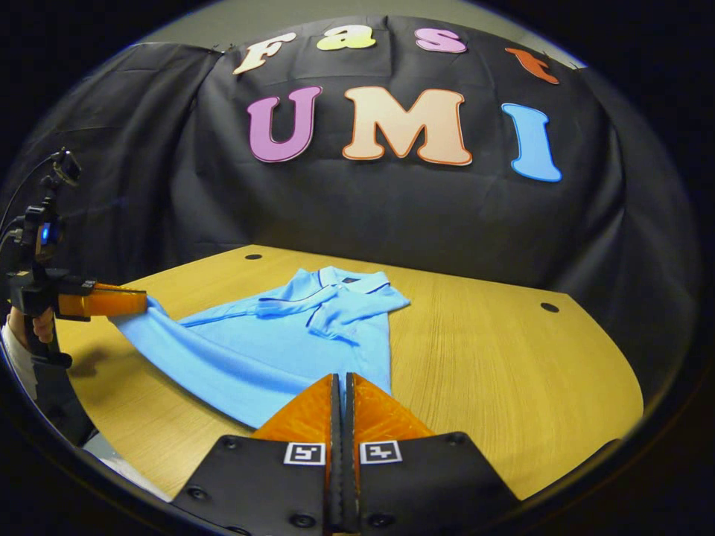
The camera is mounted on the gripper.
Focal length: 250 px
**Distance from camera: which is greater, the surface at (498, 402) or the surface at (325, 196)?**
the surface at (325, 196)

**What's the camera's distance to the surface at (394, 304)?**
426 mm

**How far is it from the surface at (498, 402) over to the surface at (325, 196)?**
697 mm

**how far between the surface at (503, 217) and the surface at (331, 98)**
662 mm

